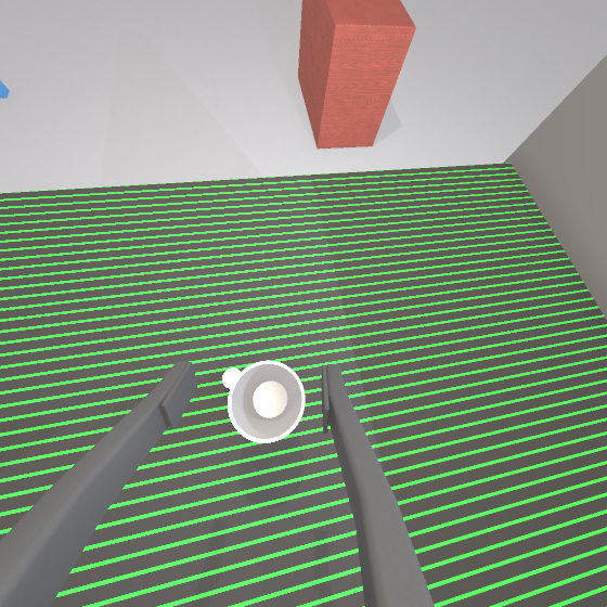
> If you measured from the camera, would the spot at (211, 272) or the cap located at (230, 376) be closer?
the cap located at (230, 376)
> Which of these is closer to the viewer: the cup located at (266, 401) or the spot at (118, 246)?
the cup located at (266, 401)
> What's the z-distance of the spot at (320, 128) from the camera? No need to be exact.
58 inches
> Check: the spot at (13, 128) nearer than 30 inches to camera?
no
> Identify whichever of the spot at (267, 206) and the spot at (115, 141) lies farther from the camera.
the spot at (115, 141)
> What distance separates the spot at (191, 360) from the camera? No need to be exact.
12 inches
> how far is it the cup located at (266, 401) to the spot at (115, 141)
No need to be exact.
76 inches
